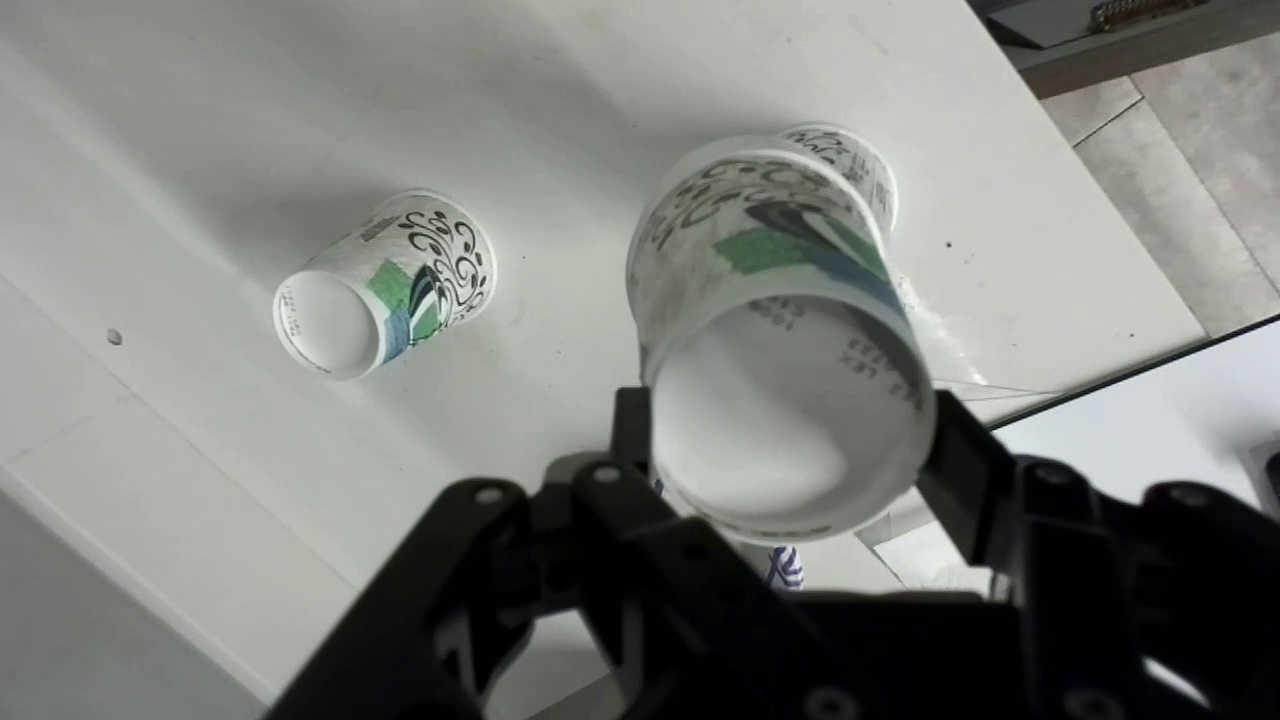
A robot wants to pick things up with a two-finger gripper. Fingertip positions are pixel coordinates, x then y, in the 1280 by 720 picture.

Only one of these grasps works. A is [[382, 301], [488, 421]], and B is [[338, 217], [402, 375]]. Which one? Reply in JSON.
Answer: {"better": "B", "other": "finger_hits_object"}

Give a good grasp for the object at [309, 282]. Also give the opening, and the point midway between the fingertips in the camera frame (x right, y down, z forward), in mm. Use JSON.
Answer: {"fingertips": [[318, 228], [419, 363]], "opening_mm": 85, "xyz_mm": [-146, -35, 388]}

